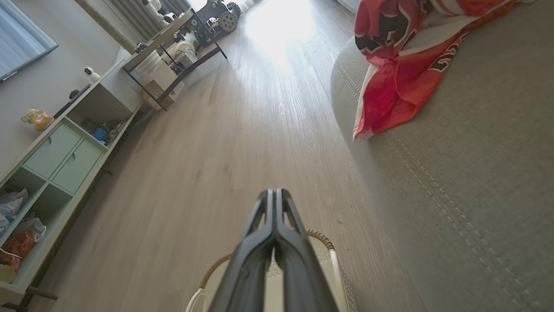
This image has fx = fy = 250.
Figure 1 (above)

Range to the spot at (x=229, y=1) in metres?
~3.50m
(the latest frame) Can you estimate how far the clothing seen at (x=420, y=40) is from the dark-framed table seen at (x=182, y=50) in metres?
~3.25m
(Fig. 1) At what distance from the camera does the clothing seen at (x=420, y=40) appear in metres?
~0.25m
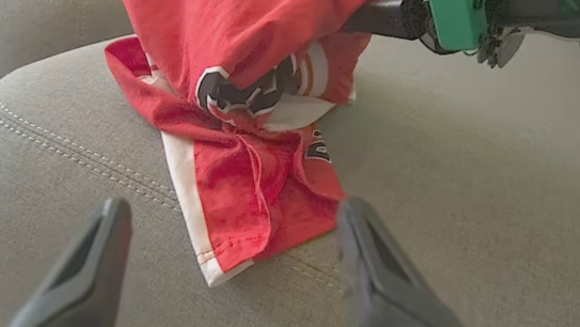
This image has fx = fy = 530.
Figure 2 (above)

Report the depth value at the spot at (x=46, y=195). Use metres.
~0.33m
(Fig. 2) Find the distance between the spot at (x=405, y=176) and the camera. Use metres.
~0.36m
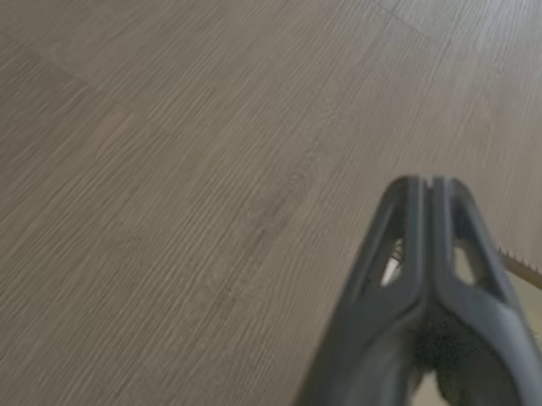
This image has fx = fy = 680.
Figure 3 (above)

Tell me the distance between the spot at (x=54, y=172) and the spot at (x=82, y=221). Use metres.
~0.05m
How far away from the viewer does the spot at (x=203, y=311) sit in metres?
~0.56m
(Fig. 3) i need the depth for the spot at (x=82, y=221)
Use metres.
~0.57m
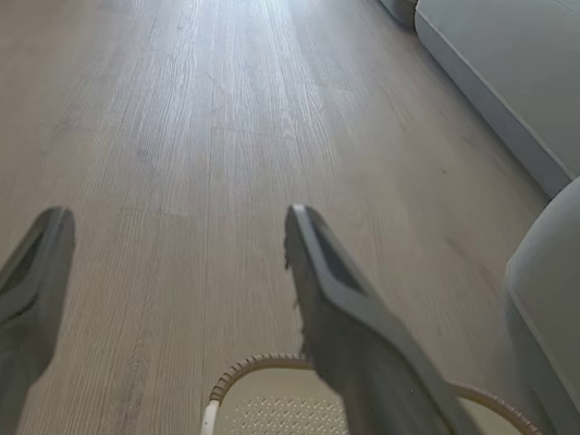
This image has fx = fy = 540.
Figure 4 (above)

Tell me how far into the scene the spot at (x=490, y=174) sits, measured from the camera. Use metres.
~1.23m
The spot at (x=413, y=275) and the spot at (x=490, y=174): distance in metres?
~0.45m
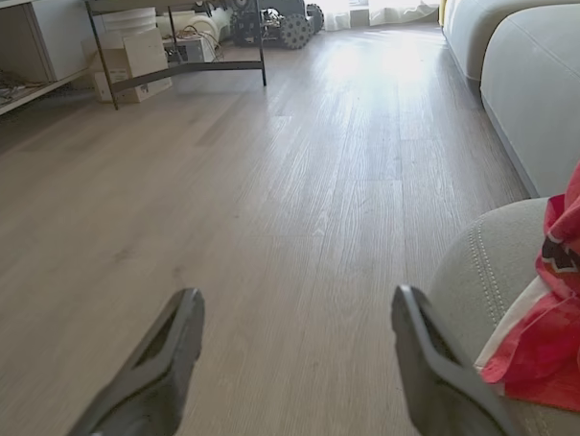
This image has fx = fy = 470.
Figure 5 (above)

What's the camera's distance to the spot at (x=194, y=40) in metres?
~2.95m
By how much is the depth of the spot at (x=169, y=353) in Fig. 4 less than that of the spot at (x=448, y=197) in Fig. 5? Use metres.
0.58m
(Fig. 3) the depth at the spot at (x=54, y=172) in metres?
~0.58m
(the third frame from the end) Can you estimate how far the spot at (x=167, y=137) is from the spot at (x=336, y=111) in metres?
~0.18m
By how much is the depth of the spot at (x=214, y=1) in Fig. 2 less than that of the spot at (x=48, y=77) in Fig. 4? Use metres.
0.82m
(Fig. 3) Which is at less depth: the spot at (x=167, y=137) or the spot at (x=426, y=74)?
The spot at (x=167, y=137)
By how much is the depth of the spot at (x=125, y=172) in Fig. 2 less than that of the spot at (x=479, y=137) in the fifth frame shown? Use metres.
1.24m
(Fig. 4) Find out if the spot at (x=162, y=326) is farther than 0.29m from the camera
Yes
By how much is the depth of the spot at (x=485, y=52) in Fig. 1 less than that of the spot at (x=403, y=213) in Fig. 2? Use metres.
0.11m
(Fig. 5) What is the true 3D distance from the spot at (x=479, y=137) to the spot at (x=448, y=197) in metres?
~0.44m
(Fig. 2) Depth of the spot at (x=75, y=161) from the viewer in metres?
~0.33m
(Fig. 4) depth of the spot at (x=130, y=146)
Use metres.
~0.99m
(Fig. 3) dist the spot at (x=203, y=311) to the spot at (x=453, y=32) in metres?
~0.49m
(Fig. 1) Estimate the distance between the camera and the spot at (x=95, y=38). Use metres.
~2.75m
